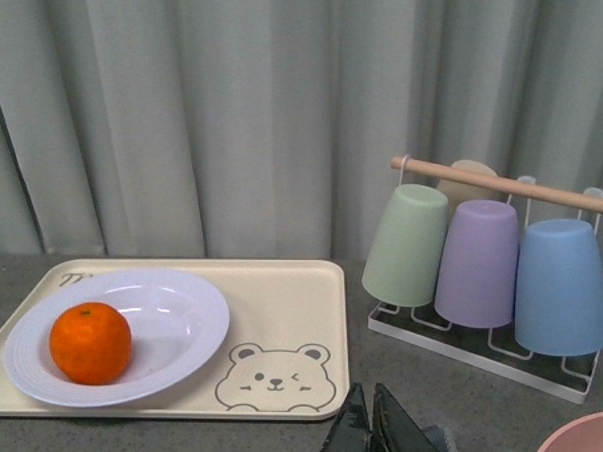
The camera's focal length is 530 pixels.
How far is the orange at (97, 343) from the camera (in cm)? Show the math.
Real size ~ 7.3 cm
Opposite edges: (50, 343), (131, 343)
Apparent size = 131 - 50 = 81 px
Distance = focal length * real size / apparent size = 530 * 7.3 / 81 = 47.8 cm
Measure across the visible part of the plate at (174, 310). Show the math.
Real size ~ 22.7 cm
Opposite edges: (8, 373), (225, 300)
Apparent size = sqrt((225 - 8)**2 + (373 - 300)**2) = 229 px
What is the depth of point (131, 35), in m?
0.572
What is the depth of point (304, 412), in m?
0.487
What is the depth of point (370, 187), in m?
0.696
